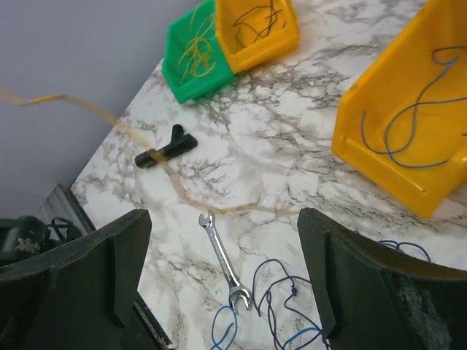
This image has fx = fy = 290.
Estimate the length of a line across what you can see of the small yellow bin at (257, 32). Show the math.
Physical span ≈ 13.3 cm
Edge pixels: (216, 36), (299, 36)
Apparent span = 299 − 216 = 83 px
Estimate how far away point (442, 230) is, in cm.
25.6
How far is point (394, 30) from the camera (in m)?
0.378
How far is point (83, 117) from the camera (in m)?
0.714
